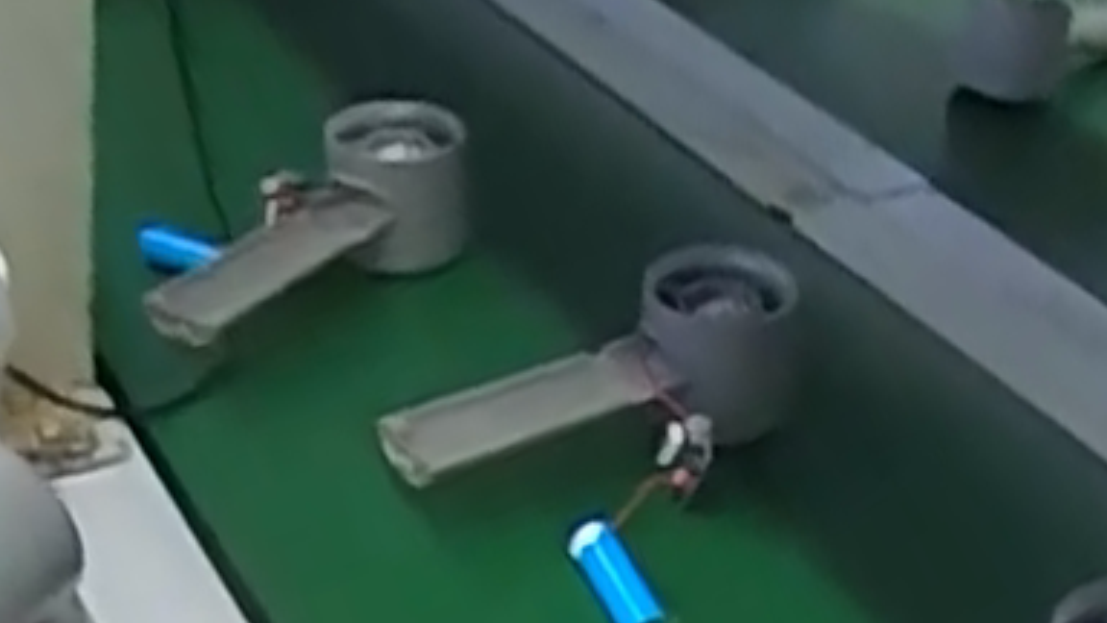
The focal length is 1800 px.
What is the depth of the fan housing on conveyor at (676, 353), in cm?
65.8
